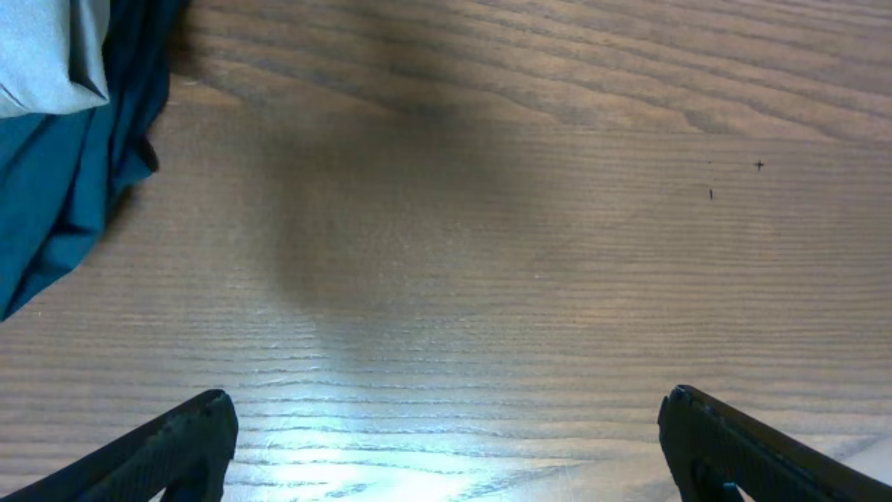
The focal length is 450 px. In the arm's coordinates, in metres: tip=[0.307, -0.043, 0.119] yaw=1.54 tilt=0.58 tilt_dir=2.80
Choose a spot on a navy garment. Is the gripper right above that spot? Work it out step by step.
Navy garment: at (73, 155)
Where the gripper would land: (395, 344)
Offset right in the image ≈ -0.126 m
Offset up in the image ≈ 0.075 m
Image right, in the arm's axes = (cos(yaw), sin(yaw)) = (cos(1.54), sin(1.54)) = (0.031, 1.000)
Image up, in the arm's axes = (-sin(yaw), cos(yaw)) = (-1.000, 0.031)
Move = offset right * image right + offset up * image up = -0.126 * (0.031, 1.000) + 0.075 * (-1.000, 0.031) = (-0.079, -0.124) m
New position = tip + move = (0.307, -0.043) + (-0.079, -0.124) = (0.228, -0.167) m
Length of the move = sqrt((-0.079)^2 + (-0.124)^2) = 0.147 m
Lined up (within 0.02 m)? 0.147 >= 0.02, so no
